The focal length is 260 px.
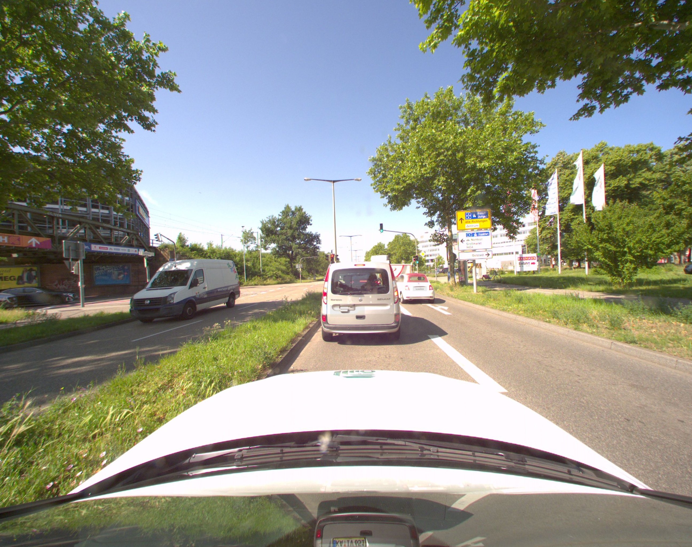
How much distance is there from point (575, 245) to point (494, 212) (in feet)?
16.5

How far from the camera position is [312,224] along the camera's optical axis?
253 ft

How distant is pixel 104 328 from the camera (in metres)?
9.60

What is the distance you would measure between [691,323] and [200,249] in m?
50.8

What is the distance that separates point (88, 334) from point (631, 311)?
16542mm

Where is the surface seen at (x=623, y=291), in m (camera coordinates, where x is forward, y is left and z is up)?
(12.77, -13.45, -0.93)

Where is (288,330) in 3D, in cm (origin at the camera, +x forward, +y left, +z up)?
(568, 136, -126)

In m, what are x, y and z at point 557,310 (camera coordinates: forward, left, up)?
(7.36, -5.88, -1.08)

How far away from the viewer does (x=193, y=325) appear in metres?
8.85

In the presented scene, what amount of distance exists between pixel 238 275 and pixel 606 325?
1573 centimetres

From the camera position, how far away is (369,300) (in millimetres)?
5452

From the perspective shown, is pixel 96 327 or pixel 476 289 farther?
pixel 476 289

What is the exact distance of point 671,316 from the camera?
21.3 ft

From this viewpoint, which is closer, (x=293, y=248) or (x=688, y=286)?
(x=688, y=286)

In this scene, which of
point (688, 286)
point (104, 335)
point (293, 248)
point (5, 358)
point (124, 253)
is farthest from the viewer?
point (293, 248)

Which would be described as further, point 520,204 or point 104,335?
point 520,204

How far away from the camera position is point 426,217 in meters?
19.5

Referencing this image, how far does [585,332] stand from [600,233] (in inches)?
504

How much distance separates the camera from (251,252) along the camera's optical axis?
56.4 metres

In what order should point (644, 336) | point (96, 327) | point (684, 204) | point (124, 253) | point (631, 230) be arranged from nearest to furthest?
point (644, 336) → point (96, 327) → point (631, 230) → point (684, 204) → point (124, 253)

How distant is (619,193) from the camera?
38.3 m

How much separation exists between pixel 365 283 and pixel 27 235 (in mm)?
36127

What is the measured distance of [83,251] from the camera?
18715 mm
